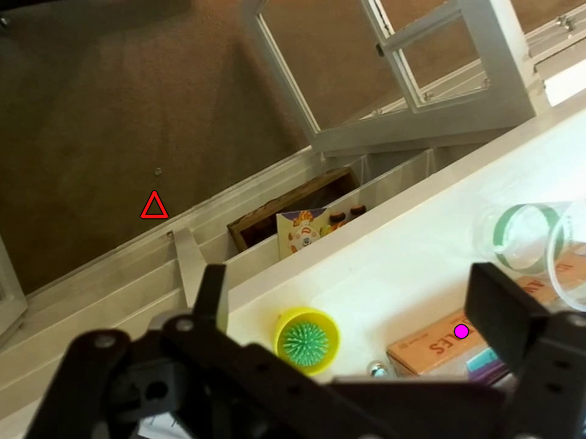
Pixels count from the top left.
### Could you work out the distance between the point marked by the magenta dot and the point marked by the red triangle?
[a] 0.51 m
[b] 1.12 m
[b]

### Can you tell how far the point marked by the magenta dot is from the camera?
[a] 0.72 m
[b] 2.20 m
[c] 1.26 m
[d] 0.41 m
[d]

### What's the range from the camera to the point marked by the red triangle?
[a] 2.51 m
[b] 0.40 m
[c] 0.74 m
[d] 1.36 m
[d]

